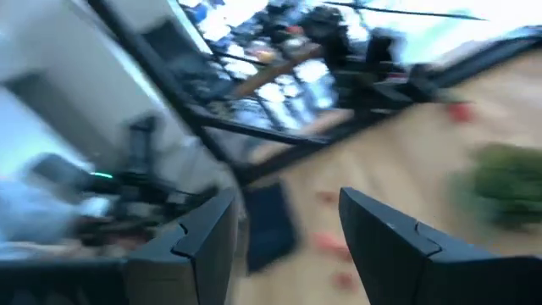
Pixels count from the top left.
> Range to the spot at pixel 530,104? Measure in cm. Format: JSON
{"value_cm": 46.3}
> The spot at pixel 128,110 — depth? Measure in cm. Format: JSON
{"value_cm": 352.2}
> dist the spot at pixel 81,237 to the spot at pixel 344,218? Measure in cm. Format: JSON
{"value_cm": 73.2}
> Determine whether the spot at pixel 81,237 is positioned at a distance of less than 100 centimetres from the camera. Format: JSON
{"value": true}
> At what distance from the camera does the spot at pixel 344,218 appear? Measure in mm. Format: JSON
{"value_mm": 102}
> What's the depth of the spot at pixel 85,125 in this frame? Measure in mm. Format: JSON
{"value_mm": 3490}
